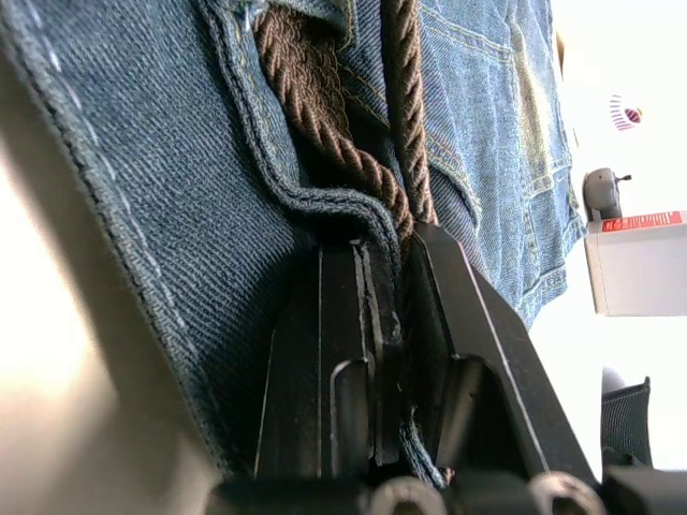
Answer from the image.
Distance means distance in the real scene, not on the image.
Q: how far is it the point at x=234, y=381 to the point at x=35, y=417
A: Around 30 mm.
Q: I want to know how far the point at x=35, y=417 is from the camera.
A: Around 63 mm.
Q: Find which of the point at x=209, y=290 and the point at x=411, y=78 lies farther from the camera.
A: The point at x=411, y=78.
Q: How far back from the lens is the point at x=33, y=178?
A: Around 66 mm.
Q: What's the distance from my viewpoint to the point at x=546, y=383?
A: Around 58 mm.
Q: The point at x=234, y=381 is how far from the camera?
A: Around 74 mm.
